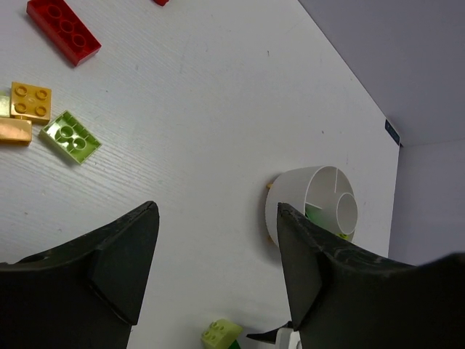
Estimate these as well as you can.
Sweeping your eyes across this photo in one direction, from which side, right or left, should you start so that the pale green lego at (221, 334) is seen before the long red plastic brick at (52, 14)? Answer: Right
Would nudging the lime green brick at (65, 132) a little to the right in the camera's view make the gap between the lime green brick at (65, 132) and the gripper larger or smaller? Answer: Smaller
Would pushing the long red plastic brick at (52, 14) to the right, as seen from the camera, move it toward the pale green lego at (221, 334)? Answer: Yes
Which way must the camera pan, right or left, for the lime green brick at (65, 132) to arrive at the middle of the frame? Answer: Left
